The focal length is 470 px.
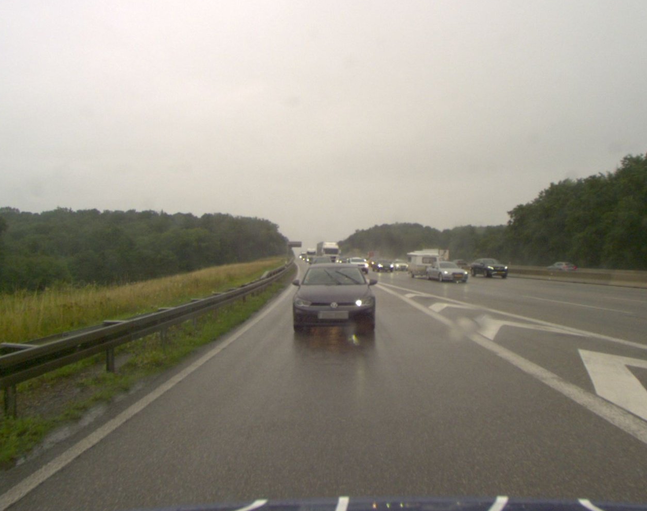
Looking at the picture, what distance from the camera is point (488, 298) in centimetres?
1813

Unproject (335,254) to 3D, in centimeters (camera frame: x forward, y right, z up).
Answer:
(7462, 216, 11)

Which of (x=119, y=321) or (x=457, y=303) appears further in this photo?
(x=457, y=303)

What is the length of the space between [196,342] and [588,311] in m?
11.8

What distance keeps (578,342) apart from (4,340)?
11.0 meters

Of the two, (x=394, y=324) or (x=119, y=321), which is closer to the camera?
(x=394, y=324)

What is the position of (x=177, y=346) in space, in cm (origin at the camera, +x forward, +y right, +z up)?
(883, -269, -168)

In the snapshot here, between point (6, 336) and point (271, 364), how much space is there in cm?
608

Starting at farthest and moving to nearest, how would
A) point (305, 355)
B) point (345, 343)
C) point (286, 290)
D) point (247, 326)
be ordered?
point (286, 290), point (247, 326), point (345, 343), point (305, 355)

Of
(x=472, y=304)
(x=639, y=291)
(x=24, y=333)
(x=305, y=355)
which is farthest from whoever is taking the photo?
(x=639, y=291)

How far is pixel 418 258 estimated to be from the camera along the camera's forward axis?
122 feet

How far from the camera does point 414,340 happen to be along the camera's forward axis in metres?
9.31

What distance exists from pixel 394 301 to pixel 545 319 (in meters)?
5.94

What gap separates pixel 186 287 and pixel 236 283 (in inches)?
221

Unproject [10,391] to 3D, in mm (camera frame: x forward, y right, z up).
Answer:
(4294, -2771, -1214)

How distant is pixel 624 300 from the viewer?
1861 cm

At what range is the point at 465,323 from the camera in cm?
1134

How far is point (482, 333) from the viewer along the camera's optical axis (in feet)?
32.0

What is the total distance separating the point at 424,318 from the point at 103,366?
8201 mm

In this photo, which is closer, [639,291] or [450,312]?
[450,312]

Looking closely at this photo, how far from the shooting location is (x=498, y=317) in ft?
41.1

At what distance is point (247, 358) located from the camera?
803cm

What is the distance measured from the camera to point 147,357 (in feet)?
25.5
